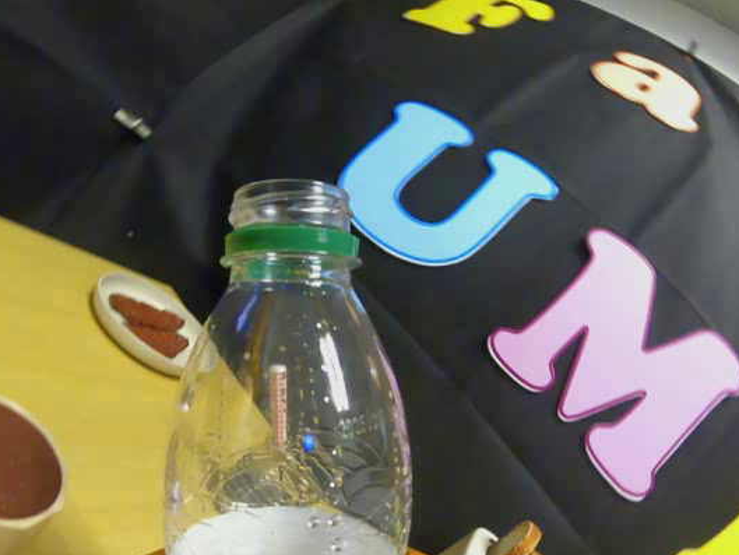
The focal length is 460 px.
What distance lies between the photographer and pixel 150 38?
0.841 meters

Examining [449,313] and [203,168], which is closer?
[449,313]

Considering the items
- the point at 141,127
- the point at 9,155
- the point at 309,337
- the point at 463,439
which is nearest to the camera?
the point at 309,337

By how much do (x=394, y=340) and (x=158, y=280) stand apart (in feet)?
1.689

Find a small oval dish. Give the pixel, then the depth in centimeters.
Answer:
(145, 323), 60.4 centimeters

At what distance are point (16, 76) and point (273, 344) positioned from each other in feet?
3.432

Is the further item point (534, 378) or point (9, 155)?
point (9, 155)

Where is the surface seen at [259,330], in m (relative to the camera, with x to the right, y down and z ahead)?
(-0.024, 0.013, 0.096)

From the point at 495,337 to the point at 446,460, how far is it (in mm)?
206

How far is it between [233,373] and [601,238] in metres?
0.689

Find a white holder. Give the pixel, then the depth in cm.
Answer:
(478, 552), 31.0 cm

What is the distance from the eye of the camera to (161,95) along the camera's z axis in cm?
95.4

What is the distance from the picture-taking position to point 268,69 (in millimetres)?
1004

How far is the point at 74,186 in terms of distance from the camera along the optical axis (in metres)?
0.925

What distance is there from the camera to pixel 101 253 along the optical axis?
93.5cm

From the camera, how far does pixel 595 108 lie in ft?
2.505

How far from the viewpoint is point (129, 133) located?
0.952 metres

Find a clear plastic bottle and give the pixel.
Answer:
[288, 457]

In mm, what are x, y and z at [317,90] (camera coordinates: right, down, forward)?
(-92, -477, 928)

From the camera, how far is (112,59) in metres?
0.811
